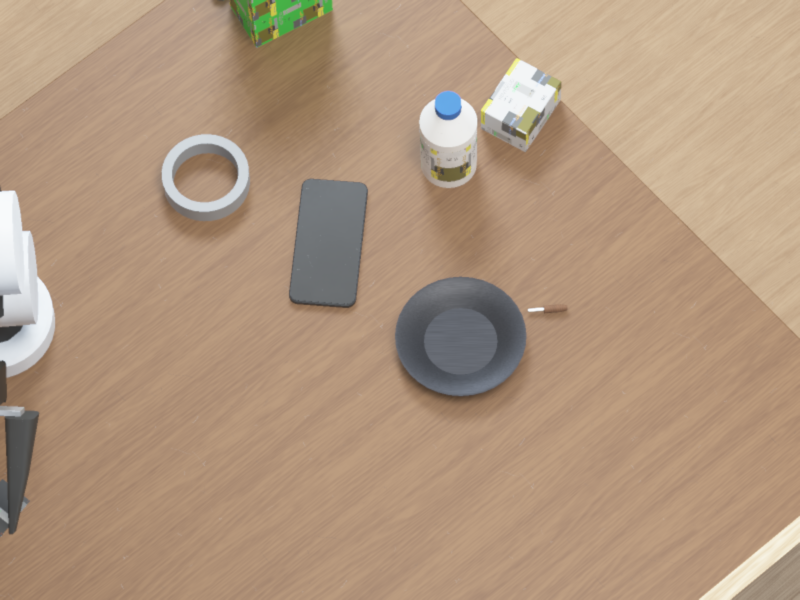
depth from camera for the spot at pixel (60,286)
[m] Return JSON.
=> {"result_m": 3.80}
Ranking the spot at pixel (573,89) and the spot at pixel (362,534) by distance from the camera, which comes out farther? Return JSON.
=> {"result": "spot at pixel (573,89)"}
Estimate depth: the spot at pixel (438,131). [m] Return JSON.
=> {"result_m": 3.75}
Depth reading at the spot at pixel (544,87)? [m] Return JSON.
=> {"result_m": 3.85}
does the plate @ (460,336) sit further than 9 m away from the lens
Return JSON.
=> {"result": false}
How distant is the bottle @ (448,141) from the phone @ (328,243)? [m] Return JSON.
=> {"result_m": 0.18}
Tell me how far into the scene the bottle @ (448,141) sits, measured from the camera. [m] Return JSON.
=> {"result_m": 3.75}
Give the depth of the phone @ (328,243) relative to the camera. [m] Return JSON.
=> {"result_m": 3.81}
